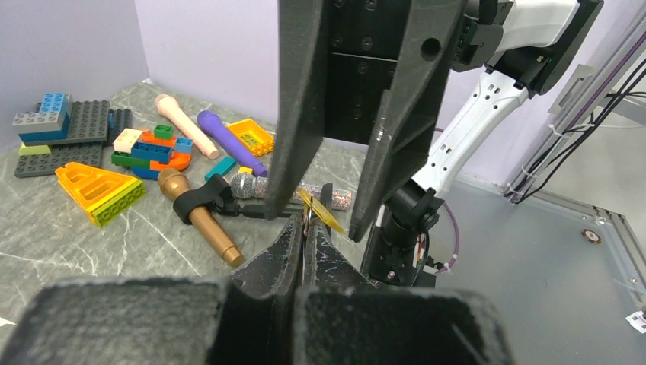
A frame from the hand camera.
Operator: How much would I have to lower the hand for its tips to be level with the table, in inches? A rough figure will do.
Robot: 14
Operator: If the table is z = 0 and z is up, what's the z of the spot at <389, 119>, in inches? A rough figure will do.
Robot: 16
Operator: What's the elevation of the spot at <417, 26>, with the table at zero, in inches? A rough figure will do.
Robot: 17
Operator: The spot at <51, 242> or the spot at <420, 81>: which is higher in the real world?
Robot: spot at <420, 81>
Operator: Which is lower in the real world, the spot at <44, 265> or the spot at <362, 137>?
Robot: spot at <44, 265>
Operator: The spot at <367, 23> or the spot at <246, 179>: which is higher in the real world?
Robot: spot at <367, 23>
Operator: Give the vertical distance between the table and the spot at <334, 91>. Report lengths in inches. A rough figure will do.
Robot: 15
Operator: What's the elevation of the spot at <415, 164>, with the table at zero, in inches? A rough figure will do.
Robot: 15
